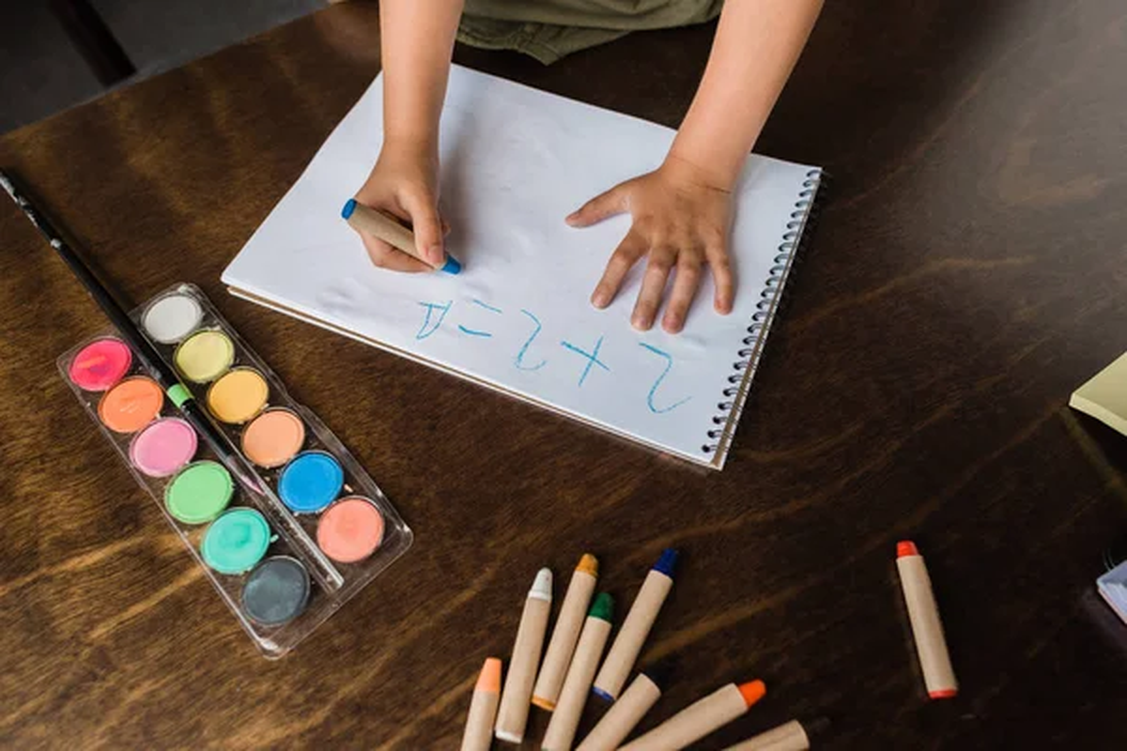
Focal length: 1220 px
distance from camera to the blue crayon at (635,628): 24.4 inches
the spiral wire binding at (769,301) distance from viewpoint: 28.4 inches
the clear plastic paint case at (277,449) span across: 3.8 inches
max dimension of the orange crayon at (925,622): 3.2 inches
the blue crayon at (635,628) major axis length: 3.2 inches
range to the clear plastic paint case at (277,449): 26.2 inches
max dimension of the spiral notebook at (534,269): 11.8 inches
